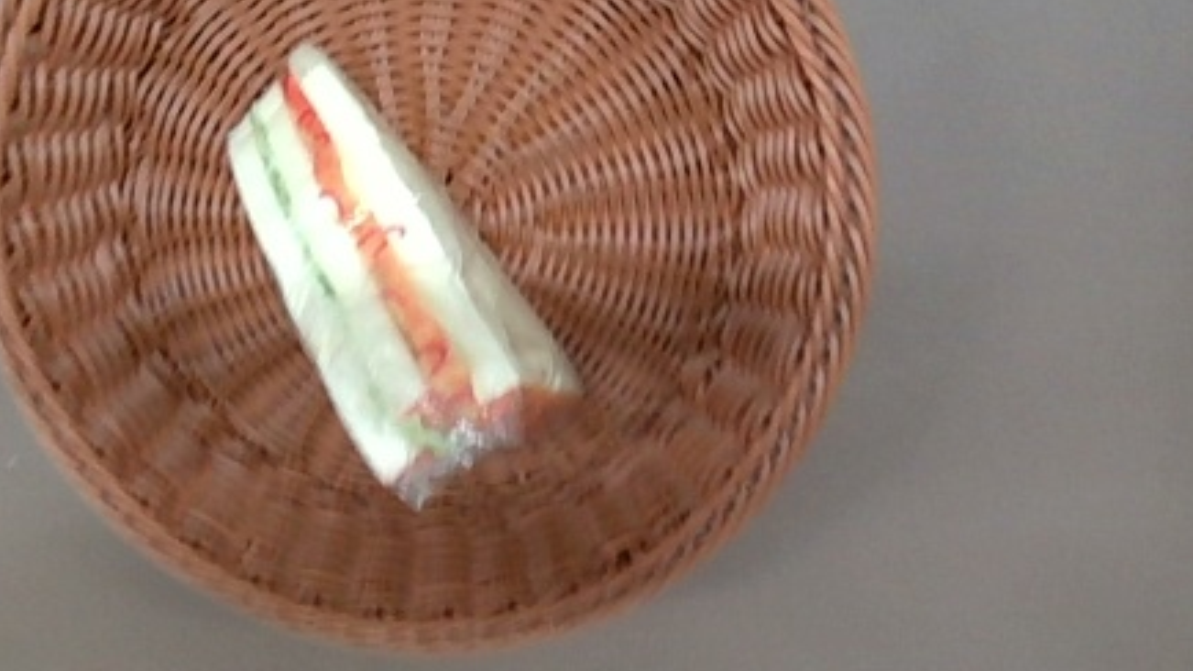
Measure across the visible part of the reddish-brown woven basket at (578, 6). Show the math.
True span ≈ 28.8 cm
Opposite edges: (4, 360), (834, 14)
Apparent span = √((834 − 4)² + (360 − 14)²) = 899 px
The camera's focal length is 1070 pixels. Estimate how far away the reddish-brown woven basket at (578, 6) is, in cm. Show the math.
Depth = focal length × true span / apparent span = 1070 × 28.8 / 899 = 34.3 cm
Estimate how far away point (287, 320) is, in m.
0.387
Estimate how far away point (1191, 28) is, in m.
0.370
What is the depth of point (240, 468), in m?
0.401
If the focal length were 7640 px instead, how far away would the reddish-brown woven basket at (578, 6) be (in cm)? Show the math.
Depth = focal length × true span / apparent span = 7640 × 28.8 / 899 = 244.8 cm
